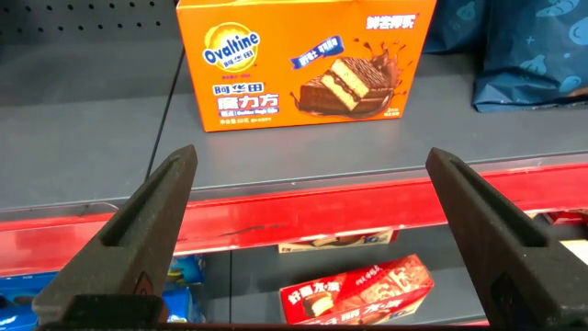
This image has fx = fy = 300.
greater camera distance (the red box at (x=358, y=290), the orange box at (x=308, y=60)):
the red box
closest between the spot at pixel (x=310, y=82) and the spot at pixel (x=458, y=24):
the spot at pixel (x=310, y=82)
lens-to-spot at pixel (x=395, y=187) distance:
8.9 inches
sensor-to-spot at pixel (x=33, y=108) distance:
11.5 inches
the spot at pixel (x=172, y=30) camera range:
16.6 inches
